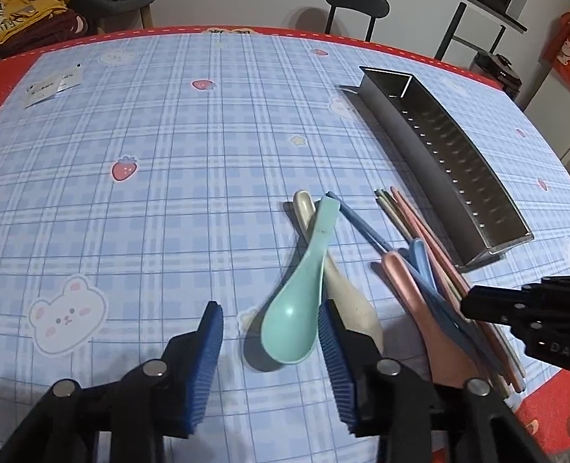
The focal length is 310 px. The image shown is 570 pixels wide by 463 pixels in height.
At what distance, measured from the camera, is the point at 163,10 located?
90.5 centimetres

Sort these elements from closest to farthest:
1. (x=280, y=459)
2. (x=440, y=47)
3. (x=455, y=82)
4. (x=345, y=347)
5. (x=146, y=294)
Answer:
(x=345, y=347)
(x=280, y=459)
(x=146, y=294)
(x=455, y=82)
(x=440, y=47)

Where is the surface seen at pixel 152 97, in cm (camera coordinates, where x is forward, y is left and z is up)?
(31.2, 15.3, 15.7)

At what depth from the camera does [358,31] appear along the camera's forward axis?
1.141 metres

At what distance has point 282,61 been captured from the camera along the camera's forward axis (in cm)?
40.6

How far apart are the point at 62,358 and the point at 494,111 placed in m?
0.760

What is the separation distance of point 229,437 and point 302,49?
1.685 feet

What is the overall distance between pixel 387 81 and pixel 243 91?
0.665 ft

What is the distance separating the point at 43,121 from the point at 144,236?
0.229 metres

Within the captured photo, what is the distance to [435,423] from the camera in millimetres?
63

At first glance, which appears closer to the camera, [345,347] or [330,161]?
[345,347]

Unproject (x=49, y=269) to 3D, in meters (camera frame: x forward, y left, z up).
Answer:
(0.186, 0.180, -0.029)

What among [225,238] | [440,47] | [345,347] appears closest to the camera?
[345,347]

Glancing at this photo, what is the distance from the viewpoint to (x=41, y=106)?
0.921ft

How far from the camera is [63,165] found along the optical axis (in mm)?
239

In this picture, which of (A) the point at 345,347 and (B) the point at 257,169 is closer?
(A) the point at 345,347

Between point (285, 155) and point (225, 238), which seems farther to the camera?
point (285, 155)

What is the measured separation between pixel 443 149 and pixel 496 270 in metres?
0.172

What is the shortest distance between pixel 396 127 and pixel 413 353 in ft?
0.805

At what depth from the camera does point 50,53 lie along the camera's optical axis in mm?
359

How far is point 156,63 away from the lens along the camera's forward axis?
35.7 centimetres

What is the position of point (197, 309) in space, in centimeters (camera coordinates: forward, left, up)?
(19.7, 5.9, -5.3)

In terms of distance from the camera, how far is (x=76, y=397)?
58 millimetres
